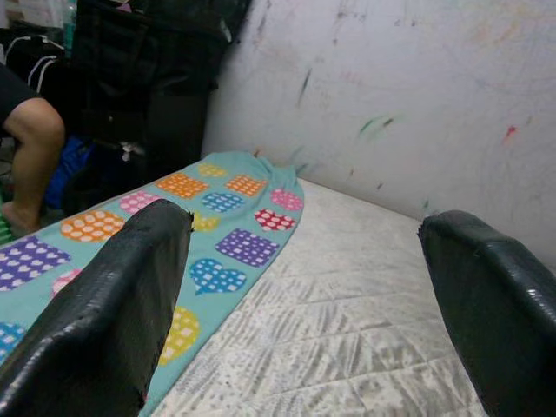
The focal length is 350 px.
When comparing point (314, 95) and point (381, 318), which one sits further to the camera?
point (314, 95)

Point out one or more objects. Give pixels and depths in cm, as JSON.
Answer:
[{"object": "blanket", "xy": [216, 234], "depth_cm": 91.1}]

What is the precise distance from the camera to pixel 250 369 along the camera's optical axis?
578 mm

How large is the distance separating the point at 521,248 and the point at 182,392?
1.806 ft

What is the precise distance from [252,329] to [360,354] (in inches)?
8.17

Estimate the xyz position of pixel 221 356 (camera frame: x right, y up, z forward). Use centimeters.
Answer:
(-9.0, -24.9, 58.8)

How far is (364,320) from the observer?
0.749m

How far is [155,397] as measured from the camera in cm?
50.2

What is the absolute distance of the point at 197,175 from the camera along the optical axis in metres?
1.188

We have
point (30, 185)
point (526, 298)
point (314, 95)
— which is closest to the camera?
point (526, 298)

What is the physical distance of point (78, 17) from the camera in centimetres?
116.8

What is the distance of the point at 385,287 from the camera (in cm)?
87.7

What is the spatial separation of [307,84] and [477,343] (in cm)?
136.5

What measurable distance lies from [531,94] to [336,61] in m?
0.631

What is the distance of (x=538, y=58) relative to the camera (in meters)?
1.071

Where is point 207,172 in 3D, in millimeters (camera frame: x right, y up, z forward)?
(-238, 117, 1226)

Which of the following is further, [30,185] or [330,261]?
[30,185]

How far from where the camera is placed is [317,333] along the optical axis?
0.684 metres
